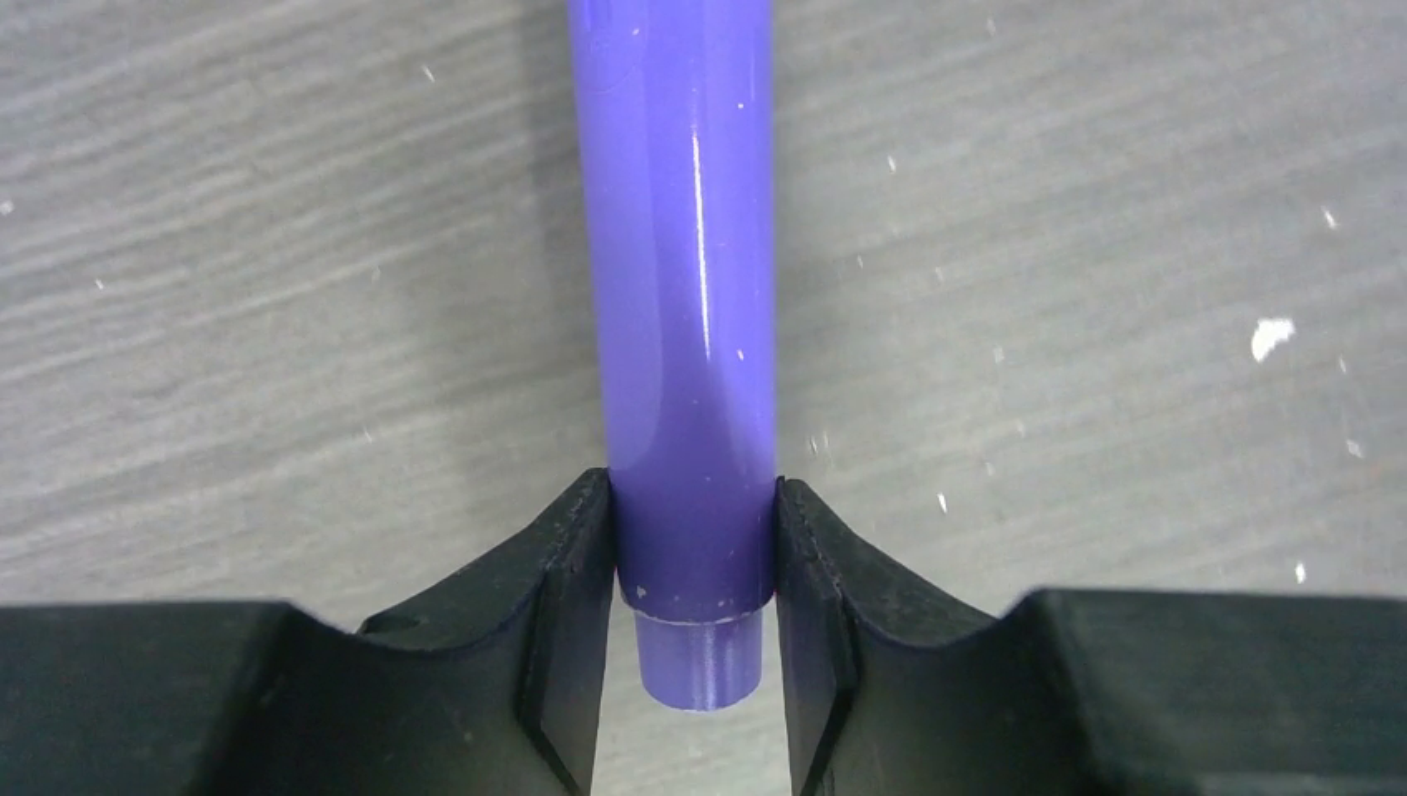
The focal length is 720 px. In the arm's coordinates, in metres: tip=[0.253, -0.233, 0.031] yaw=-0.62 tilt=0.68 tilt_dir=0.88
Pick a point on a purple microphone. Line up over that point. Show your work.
Purple microphone: pixel (671, 57)
Spot straight below the gripper: (691, 488)
Gap right in the picture ≈ -0.004 m
Gap up in the picture ≈ 0.077 m
Picture right, in the arm's axes = (cos(yaw), sin(yaw)) = (cos(-0.62), sin(-0.62)) = (0.814, -0.581)
Picture up, in the arm's axes = (-sin(yaw), cos(yaw)) = (0.581, 0.814)
Move = gap right × picture right + gap up × picture up = -0.004 × (0.814, -0.581) + 0.077 × (0.581, 0.814) = (0.041, 0.065) m
New position = tip + move = (0.253, -0.233) + (0.041, 0.065) = (0.294, -0.168) m
Distance to move = √(0.041² + 0.065²) = 0.077 m
Lined up before moving (within 0.02 m)? 0.077 ≥ 0.02, so no
